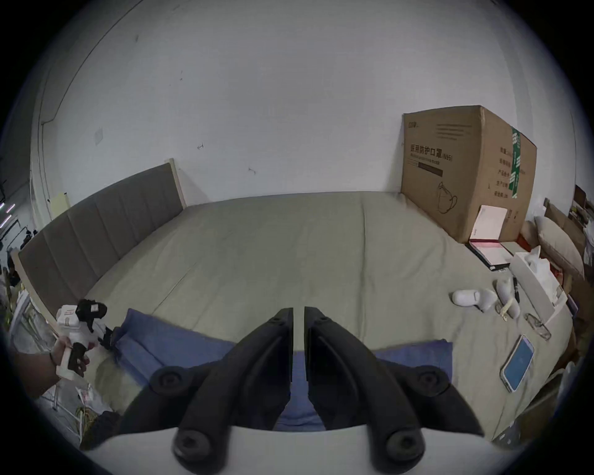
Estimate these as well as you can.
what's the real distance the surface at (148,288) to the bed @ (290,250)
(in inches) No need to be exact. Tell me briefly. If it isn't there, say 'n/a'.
approx 18 inches
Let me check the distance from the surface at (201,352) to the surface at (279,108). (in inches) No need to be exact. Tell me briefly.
approx 43 inches
